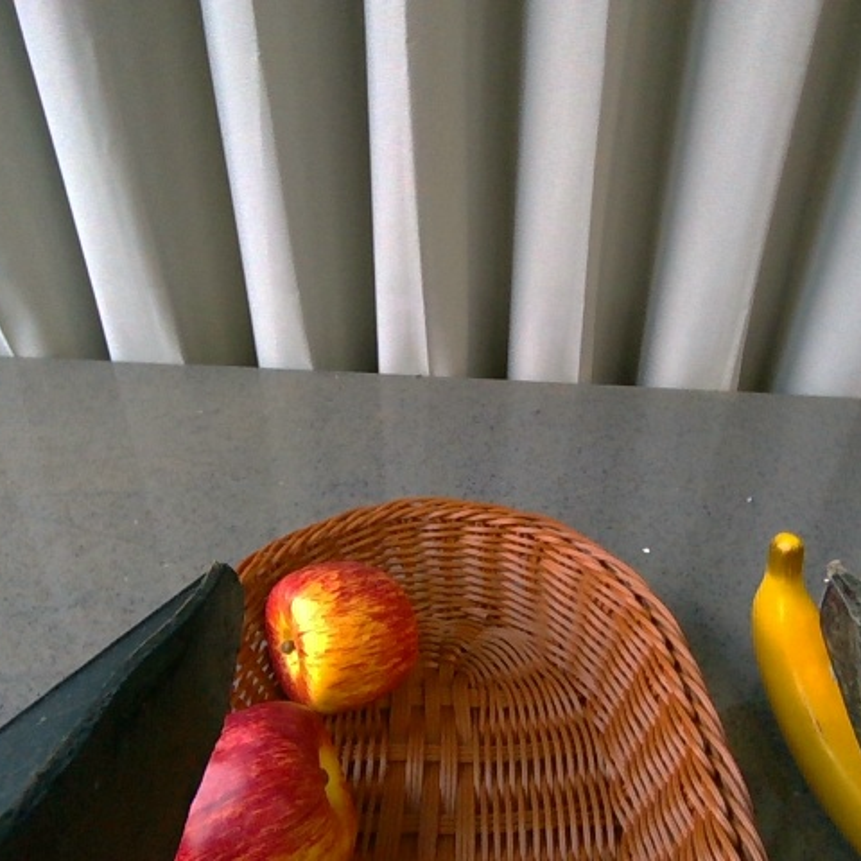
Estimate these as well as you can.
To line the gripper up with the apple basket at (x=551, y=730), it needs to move 35 millimetres to the right.
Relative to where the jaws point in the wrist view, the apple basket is 219 millimetres down.
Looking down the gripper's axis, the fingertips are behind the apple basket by 147 millimetres.
